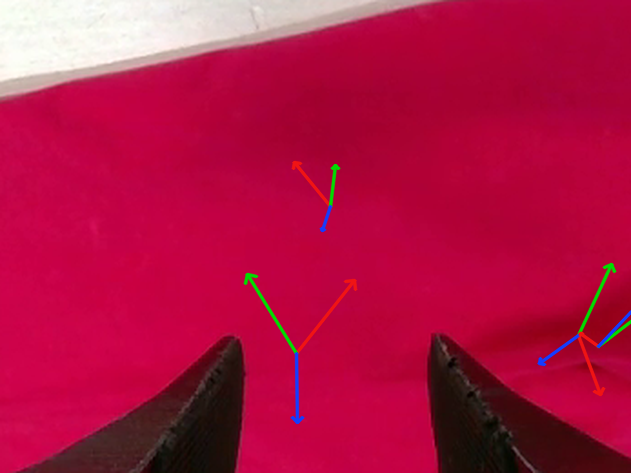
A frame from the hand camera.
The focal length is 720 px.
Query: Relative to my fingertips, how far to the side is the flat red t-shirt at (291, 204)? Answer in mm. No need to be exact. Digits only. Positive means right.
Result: -15
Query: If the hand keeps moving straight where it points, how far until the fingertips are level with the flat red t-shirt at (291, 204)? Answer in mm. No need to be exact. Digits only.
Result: 73
